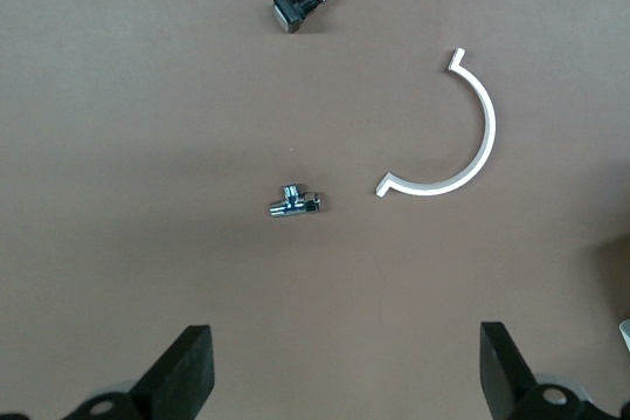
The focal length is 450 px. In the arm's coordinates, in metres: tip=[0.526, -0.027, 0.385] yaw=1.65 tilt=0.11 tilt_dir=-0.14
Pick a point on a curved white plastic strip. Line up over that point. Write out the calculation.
Curved white plastic strip: pixel (390, 180)
Spot straight below the gripper: (377, 148)
Error right in the picture ≈ 0.016 m
Error up in the picture ≈ -0.037 m
Picture right, in the arm's axes = (cos(yaw), sin(yaw)) = (cos(1.65), sin(1.65)) = (-0.079, 0.997)
Picture up, in the arm's axes = (-sin(yaw), cos(yaw)) = (-0.997, -0.079)
Move = error right × picture right + error up × picture up = 0.016 × (-0.079, 0.997) + (-0.037) × (-0.997, -0.079) = (0.036, 0.019) m
Goal = tip + move = (0.526, -0.027) + (0.036, 0.019) = (0.562, -0.008) m
Distance to move = √(0.036² + 0.019²) = 0.041 m
Lined up already (within 0.02 m)? 0.041 ≥ 0.02, so no
